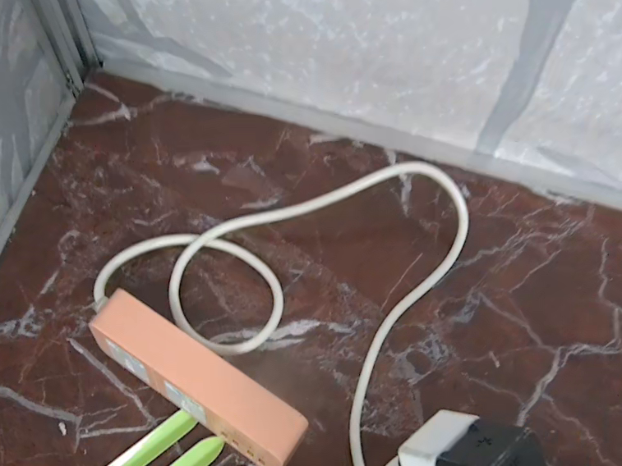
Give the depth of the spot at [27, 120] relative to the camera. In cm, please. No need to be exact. 50
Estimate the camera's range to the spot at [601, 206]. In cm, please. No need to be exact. 49
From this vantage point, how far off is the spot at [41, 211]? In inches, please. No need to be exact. 18
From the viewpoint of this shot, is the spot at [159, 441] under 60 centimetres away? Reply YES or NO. YES.
